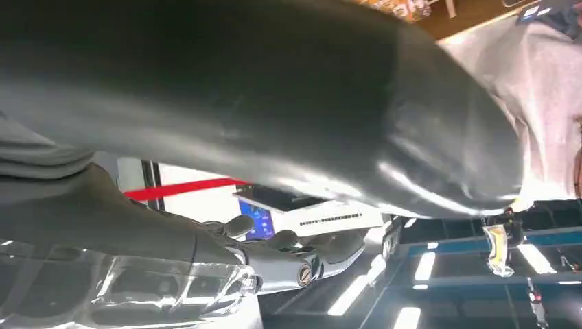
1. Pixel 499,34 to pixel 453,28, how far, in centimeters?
71.1 cm
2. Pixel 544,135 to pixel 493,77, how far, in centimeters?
18.2 cm
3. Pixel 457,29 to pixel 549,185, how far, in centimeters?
72.1 cm
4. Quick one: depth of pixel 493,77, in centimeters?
74.6 cm
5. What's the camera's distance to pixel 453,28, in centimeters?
20.5 cm
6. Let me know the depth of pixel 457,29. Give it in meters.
0.204 m
